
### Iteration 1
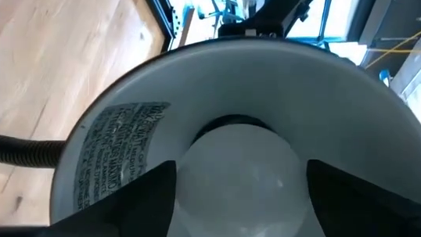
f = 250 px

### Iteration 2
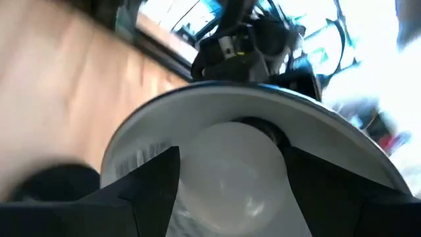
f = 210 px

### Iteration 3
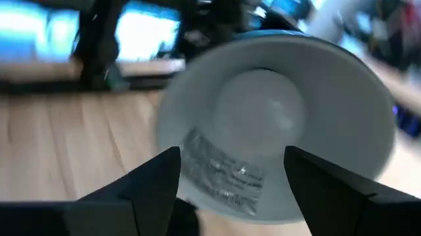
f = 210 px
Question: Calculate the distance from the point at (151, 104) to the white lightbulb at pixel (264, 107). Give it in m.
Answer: 0.468 m

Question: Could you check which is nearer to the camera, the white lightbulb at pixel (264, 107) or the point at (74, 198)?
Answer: It's the white lightbulb at pixel (264, 107).

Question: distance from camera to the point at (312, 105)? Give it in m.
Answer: The depth is 0.171 m.

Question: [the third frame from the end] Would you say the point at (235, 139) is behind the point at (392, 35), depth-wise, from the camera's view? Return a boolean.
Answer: false

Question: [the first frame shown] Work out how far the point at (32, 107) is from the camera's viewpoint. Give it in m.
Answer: About 0.347 m.

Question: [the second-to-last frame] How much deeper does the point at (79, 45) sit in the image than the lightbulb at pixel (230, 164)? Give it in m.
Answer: The gap is 0.336 m.

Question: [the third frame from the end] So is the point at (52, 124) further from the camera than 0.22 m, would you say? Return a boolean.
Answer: true

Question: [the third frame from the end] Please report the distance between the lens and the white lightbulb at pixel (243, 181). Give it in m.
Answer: I'd estimate 0.104 m.

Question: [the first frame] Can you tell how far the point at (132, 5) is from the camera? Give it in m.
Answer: The camera is 0.565 m from the point at (132, 5).

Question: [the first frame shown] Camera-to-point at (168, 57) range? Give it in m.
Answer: 0.096 m, roughly.

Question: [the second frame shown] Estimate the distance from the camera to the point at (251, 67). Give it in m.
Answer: Depth: 0.182 m.

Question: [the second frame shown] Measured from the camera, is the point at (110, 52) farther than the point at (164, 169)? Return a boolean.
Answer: true

